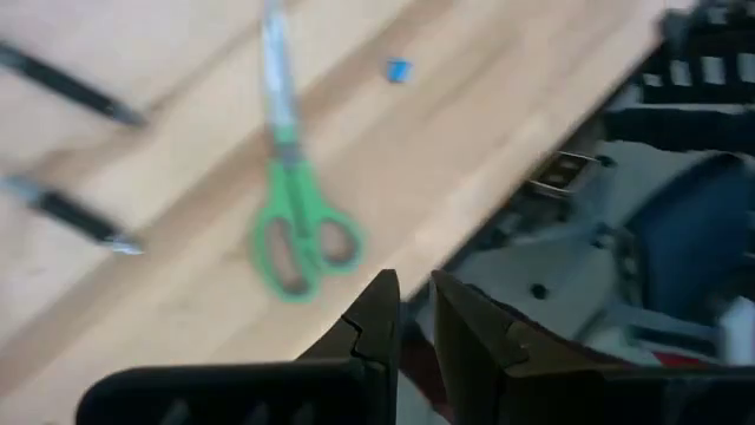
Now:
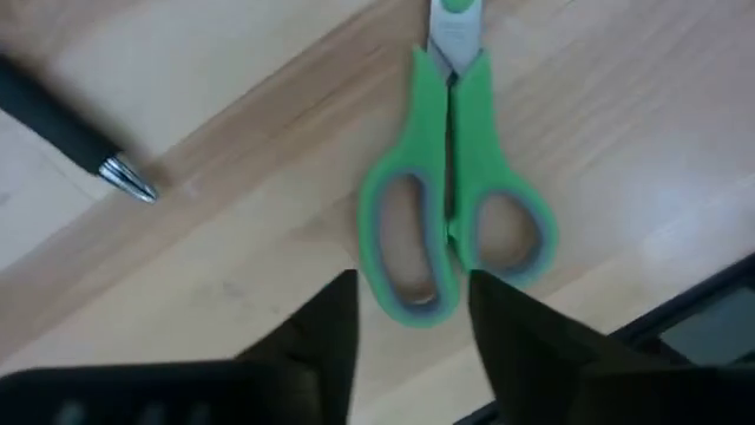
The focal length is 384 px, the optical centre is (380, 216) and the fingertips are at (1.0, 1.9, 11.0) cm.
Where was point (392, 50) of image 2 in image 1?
[256, 160]
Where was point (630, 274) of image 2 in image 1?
[411, 252]
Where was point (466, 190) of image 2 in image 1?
[311, 221]
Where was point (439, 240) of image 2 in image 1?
[301, 252]
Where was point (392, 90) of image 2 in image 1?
[260, 178]
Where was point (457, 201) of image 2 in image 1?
[306, 228]
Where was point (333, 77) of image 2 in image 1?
[228, 176]
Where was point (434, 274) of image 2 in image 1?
[303, 272]
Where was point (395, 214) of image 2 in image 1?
[273, 239]
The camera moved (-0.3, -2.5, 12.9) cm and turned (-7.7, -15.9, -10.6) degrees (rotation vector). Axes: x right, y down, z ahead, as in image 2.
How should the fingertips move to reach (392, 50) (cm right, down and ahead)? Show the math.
In image 1: (256, 160)
Lens distortion: small
Without the rotation = (256, 160) rotated by (7.7, 15.9, 10.6) degrees = (381, 98)
Disparity in y = 98 - 50 = 48 px
Pixels from centre = 98 - 216 = -118 px
Depth = (focal length * move down - pixels from centre * move ahead) / disparity = (384 * (-2.5) - (-118) * 12.9) / 48 = (-960 - (-1522.2)) / 48 = 562.2 / 48 = 11.7 cm
Right of the camera = (x - centre x) * depth / focal length = (392 - 380) * 11.7 / 384 = 0.4 cm
Down from the camera = (y - centre y) * depth / focal length = (50 - 216) * 11.7 / 384 = -5.1 cm
From the fingertips = (right, down, depth) - fingertips = (0.4, -5.1, 11.7) - (1.0, 1.9, 11.0) = (-0.6, -7.0, 0.7) cm
Between the fingers? no
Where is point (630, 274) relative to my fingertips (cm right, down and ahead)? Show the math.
In image 1: (411, 252)
Lens distortion: small
Without the rotation = (411, 252) rotated by (7.7, 15.9, 10.6) degrees = (520, 217)
Disparity in x = 520 - 630 = -110 px
Pixels from centre = 520 - 380 = 140 px
Depth = (focal length * move right - pixels from centre * move ahead) / disparity = (384 * (-0.3) - 140 * 12.9) / (-110) = (-115.2 - 1806) / (-110) = -1921.2 / (-110) = 17.5 cm
Right of the camera: about 11.6 cm
Down from the camera: about 2.7 cm
From the fingertips = (right, down, depth) - fingertips = (11.6, 2.7, 17.5) - (1.0, 1.9, 11.0) = (10.6, 0.8, 6.5) cm
Between the fingers? no
